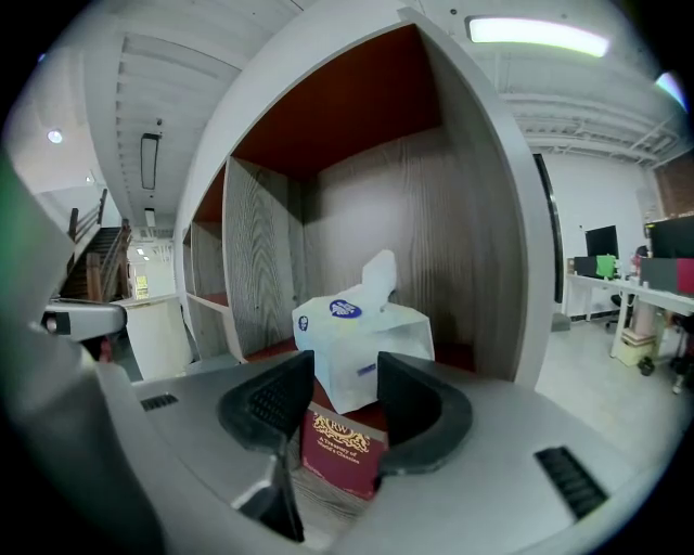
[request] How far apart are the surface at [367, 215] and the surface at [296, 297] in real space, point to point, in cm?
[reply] It's about 16.5 centimetres.
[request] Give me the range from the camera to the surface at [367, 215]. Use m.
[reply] 0.208 metres from the camera.
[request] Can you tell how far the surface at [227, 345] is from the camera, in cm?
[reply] It's 60.9 centimetres away.
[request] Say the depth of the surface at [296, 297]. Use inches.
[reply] It's roughly 10.0 inches from the lens.
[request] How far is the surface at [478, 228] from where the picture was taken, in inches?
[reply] Maybe 5.5 inches.
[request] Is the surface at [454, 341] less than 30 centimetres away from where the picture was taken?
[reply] yes
